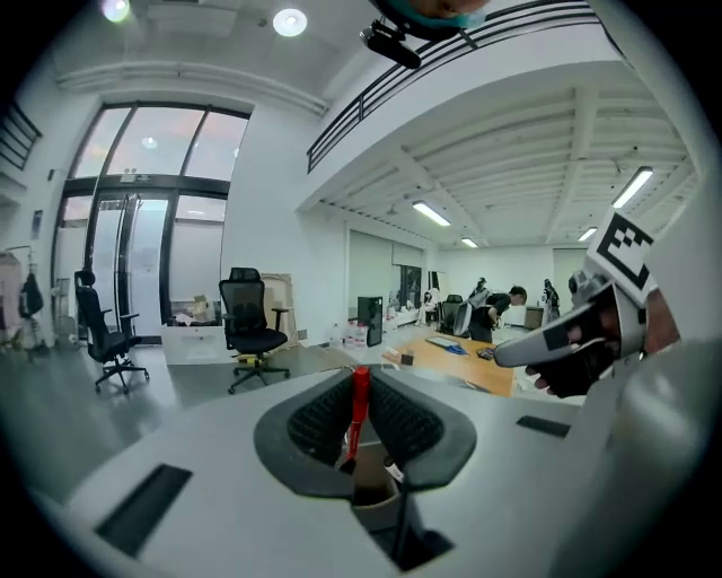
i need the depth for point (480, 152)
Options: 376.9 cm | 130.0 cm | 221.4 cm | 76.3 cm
130.0 cm

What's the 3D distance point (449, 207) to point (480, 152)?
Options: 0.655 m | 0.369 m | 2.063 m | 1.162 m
1.162 m

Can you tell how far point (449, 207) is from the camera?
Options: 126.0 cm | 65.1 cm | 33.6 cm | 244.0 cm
244.0 cm

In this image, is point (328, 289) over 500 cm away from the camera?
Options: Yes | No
No

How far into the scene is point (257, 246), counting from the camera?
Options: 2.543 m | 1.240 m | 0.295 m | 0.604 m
2.543 m

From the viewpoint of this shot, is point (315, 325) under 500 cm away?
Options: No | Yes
Yes

